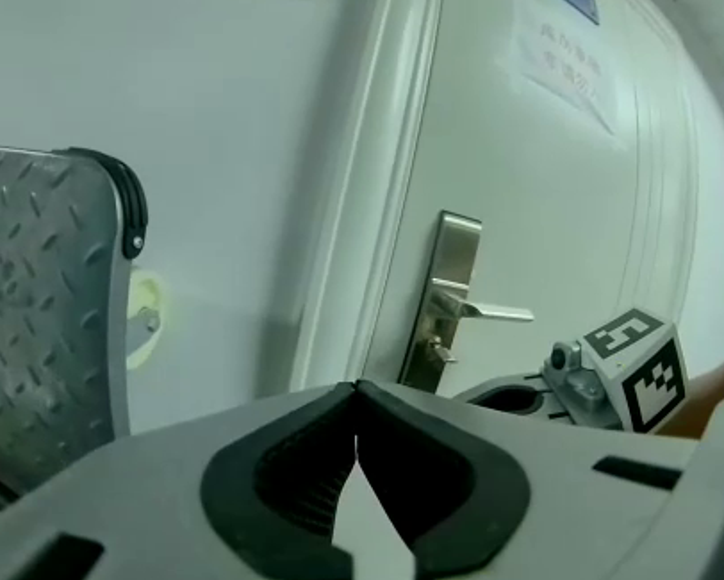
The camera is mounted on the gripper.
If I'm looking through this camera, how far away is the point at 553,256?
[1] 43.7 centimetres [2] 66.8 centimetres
1
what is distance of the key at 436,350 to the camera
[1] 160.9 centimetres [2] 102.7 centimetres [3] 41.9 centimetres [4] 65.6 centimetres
3
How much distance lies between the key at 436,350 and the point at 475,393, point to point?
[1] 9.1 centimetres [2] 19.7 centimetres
2
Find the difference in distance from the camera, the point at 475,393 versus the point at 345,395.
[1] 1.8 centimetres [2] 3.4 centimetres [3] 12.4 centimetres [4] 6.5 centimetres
3
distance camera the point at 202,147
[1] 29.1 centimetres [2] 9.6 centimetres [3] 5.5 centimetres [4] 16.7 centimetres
1
